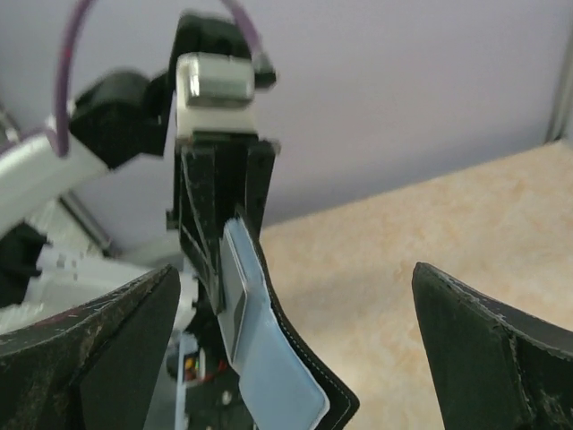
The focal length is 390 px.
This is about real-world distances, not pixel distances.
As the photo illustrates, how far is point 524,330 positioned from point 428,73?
724 millimetres

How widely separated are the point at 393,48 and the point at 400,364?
523mm

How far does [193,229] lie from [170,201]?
1.776 feet

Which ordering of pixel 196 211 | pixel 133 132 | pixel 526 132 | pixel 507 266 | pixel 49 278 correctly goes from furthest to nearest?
pixel 526 132 → pixel 507 266 → pixel 49 278 → pixel 133 132 → pixel 196 211

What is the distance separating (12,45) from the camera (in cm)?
58.7

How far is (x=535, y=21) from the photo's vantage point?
0.671m

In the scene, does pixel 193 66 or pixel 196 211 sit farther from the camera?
pixel 196 211

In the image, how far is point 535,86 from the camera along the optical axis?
757 millimetres

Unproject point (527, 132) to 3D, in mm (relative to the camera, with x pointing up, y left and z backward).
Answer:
(184, -537, -829)

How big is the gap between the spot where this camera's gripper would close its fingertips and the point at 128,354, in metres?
0.065

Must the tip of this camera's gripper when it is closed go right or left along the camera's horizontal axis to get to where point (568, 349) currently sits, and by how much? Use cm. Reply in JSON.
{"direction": "right", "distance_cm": 4.8}

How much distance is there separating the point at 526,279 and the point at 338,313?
0.306 metres

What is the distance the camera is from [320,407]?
0.185 m

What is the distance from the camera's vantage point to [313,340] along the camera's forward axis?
2.021 feet

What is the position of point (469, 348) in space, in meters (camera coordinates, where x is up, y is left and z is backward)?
(-0.034, -0.047, -0.097)

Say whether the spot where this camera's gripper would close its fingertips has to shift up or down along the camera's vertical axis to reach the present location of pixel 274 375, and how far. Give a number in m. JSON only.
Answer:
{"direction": "down", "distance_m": 0.069}

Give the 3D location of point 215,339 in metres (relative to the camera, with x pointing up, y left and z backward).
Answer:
(-0.180, 0.102, -0.563)

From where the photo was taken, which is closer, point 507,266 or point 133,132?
point 133,132

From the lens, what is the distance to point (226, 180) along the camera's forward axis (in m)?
0.290

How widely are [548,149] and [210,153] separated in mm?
801

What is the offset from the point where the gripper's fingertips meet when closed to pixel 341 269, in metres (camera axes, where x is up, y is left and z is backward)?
(-0.077, -0.097, -0.553)

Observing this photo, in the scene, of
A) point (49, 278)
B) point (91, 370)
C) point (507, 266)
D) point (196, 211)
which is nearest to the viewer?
point (91, 370)

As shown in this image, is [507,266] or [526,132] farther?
[526,132]

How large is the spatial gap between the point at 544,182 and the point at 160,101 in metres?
0.720

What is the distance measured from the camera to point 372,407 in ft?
1.715

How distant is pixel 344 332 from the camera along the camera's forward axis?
2.010 ft

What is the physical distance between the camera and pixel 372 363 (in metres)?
0.565
